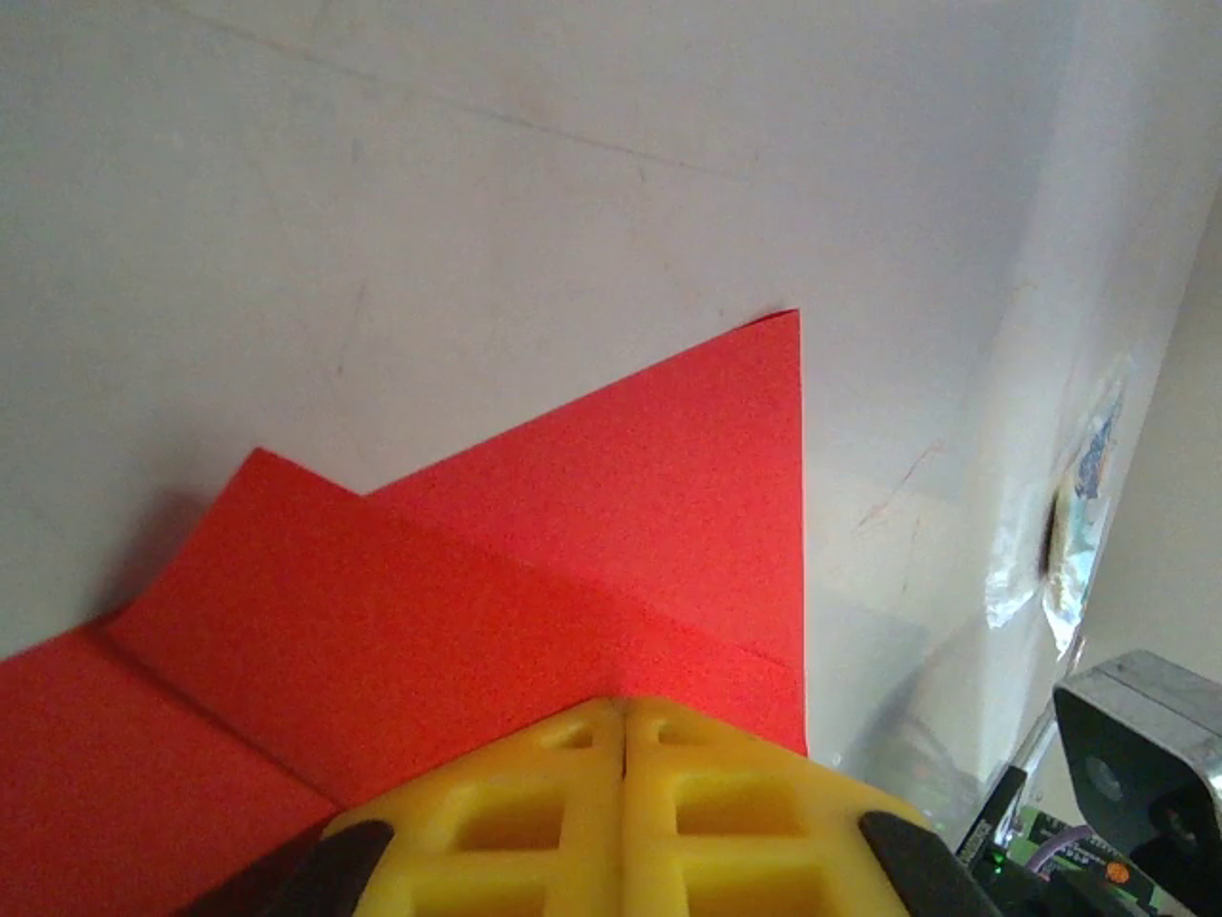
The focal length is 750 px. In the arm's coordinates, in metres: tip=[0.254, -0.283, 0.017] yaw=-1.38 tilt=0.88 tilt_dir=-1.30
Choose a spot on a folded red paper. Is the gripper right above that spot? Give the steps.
Folded red paper: pixel (573, 554)
Spot straight below the gripper: (604, 725)
Offset right in the image ≈ -0.005 m
Offset up in the image ≈ 0.027 m
Image right, in the arm's axes = (cos(yaw), sin(yaw)) = (cos(-1.38), sin(-1.38)) = (0.190, -0.982)
Image up, in the arm's axes = (-sin(yaw), cos(yaw)) = (0.982, 0.190)
Move = offset right * image right + offset up * image up = -0.005 * (0.190, -0.982) + 0.027 * (0.982, 0.190) = (0.026, 0.010) m
Goal = tip + move = (0.254, -0.283) + (0.026, 0.010) = (0.280, -0.273) m
Length of the move = sqrt(0.026^2 + 0.010^2) = 0.028 m
Lined up (within 0.02 m)? 0.028 >= 0.02, so no
